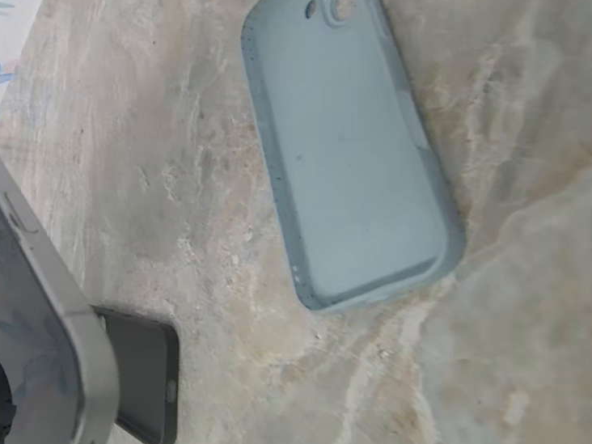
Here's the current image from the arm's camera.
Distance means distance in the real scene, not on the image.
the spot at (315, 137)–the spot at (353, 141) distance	2.2 cm
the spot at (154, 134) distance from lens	37.6 cm
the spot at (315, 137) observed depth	26.2 cm
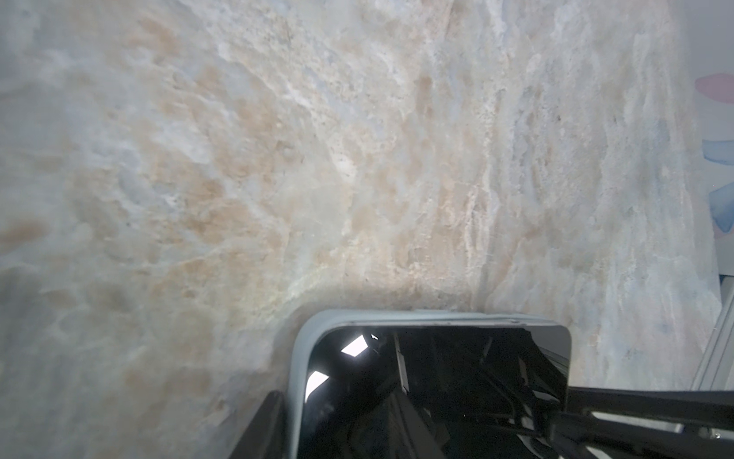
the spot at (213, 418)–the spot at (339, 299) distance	5.2 cm
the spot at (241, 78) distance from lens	9.0 cm
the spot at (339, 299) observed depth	10.8 cm
